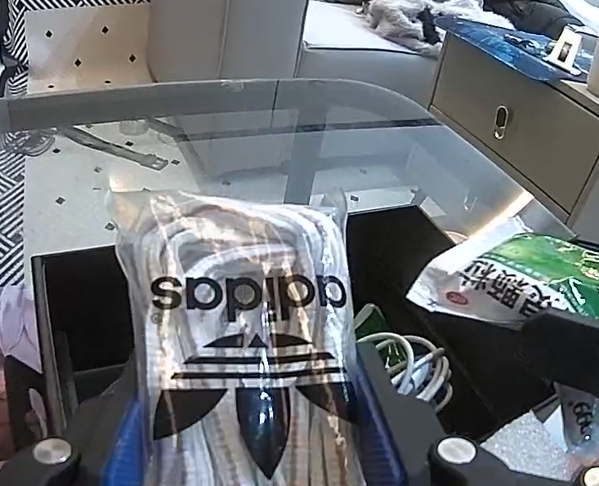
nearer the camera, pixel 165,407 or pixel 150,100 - pixel 165,407
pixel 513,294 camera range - 5.0 inches
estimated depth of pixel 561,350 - 4.4 inches
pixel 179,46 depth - 48.0 inches
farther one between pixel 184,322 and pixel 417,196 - pixel 417,196
